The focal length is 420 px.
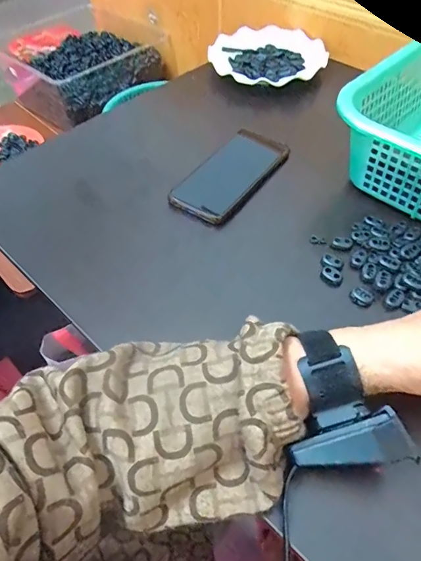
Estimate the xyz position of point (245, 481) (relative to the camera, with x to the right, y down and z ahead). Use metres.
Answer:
(0.023, 0.135, 0.279)

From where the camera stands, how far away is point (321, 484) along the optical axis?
1.223 ft

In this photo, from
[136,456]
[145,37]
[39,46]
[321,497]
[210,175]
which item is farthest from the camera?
[39,46]

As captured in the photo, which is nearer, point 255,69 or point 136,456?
point 136,456

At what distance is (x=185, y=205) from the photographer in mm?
468

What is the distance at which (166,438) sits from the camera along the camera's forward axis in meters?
0.26

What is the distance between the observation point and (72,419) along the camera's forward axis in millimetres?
253

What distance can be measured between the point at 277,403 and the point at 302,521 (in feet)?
0.61

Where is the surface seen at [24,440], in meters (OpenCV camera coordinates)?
(-0.107, 0.092, 0.238)

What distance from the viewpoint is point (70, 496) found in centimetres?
24.1

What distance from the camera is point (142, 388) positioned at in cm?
27.4

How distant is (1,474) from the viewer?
21.5 cm

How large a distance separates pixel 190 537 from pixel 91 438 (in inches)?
9.51

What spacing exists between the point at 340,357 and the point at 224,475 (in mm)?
111

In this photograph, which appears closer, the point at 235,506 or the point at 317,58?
the point at 235,506

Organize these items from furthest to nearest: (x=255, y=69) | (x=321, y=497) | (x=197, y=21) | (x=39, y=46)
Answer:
(x=39, y=46) > (x=197, y=21) > (x=255, y=69) > (x=321, y=497)

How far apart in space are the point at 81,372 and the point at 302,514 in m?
0.24

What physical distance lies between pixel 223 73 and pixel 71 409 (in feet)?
1.75

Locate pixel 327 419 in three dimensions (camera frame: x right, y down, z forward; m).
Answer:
(0.078, 0.093, 0.277)

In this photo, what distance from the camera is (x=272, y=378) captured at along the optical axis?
253 mm

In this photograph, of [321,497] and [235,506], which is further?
[321,497]

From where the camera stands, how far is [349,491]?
37.2cm

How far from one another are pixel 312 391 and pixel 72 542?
17.1 centimetres
